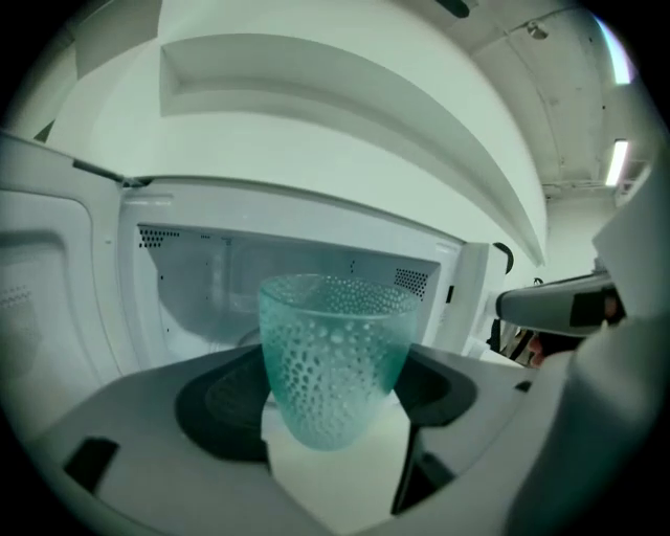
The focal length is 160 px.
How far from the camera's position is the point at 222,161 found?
0.957 feet

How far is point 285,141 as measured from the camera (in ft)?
1.09

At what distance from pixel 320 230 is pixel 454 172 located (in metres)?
0.82

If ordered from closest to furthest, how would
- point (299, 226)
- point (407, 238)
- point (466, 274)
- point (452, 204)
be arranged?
point (299, 226), point (407, 238), point (466, 274), point (452, 204)

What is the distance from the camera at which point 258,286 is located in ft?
1.14

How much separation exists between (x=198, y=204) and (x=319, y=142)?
411mm

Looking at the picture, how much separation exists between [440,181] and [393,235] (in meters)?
0.63

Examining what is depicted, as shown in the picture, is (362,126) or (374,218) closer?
(374,218)

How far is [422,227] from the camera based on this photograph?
13.8 cm

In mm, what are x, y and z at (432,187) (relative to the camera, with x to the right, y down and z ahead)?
(377, -308, 514)

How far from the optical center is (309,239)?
109mm

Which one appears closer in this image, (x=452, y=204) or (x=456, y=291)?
(x=456, y=291)

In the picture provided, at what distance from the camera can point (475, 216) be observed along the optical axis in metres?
0.65

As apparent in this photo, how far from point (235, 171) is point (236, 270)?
0.24 metres

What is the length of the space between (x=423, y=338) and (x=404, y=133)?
2.134 ft

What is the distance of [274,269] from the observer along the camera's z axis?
35.7 cm

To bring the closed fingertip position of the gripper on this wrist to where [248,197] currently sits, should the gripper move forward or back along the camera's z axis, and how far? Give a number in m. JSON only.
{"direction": "back", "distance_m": 0.019}

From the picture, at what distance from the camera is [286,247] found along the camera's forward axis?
359 mm

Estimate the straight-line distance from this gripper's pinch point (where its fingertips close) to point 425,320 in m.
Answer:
0.12

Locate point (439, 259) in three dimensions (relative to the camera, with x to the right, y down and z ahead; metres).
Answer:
(0.114, -0.009, 0.154)

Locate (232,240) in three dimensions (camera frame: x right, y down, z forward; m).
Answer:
(-0.225, -0.060, 0.311)

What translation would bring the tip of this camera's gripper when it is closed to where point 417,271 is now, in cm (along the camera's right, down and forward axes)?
(9.6, -4.8, 7.7)

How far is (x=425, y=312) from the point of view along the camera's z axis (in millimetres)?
170

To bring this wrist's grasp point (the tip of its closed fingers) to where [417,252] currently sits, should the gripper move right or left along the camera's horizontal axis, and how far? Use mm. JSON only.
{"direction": "right", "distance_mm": 71}

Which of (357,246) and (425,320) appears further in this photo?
(425,320)

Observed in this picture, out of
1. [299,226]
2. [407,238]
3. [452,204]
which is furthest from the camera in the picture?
[452,204]

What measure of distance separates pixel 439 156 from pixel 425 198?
0.24 metres
